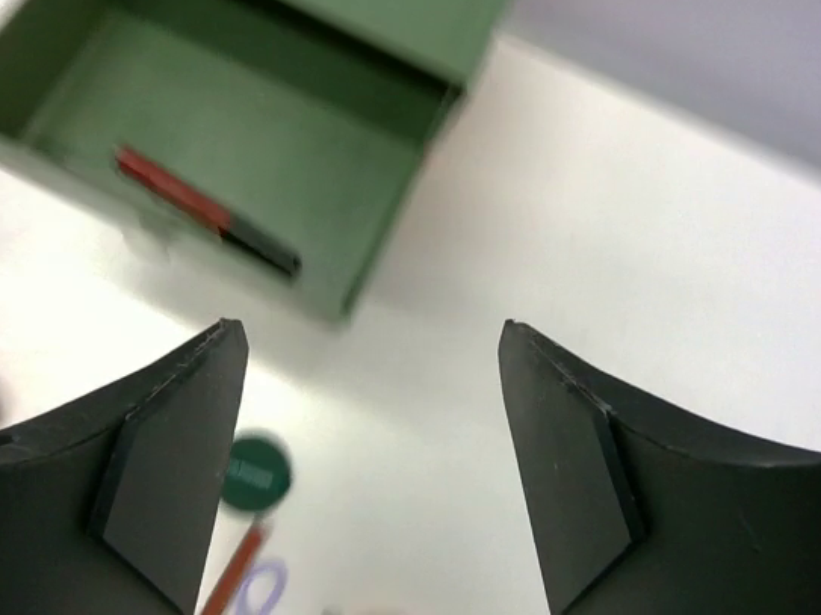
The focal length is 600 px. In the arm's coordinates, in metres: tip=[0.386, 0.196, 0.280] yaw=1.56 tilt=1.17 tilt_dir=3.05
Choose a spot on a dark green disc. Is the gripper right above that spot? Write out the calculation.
Dark green disc: at (259, 470)
Spot straight below the gripper: (305, 399)
Error right in the image ≈ -0.030 m
Error up in the image ≈ -0.046 m
Image right, in the arm's axes = (cos(yaw), sin(yaw)) = (cos(1.56), sin(1.56)) = (0.011, 1.000)
Image up, in the arm's axes = (-sin(yaw), cos(yaw)) = (-1.000, 0.011)
Move = error right * image right + error up * image up = -0.030 * (0.011, 1.000) + (-0.046) * (-1.000, 0.011) = (0.046, -0.031) m
Target = tip + move = (0.386, 0.196) + (0.046, -0.031) = (0.432, 0.165) m
Distance to move = sqrt(0.046^2 + (-0.031)^2) = 0.055 m
Lined up (within 0.02 m)? 0.055 >= 0.02, so no
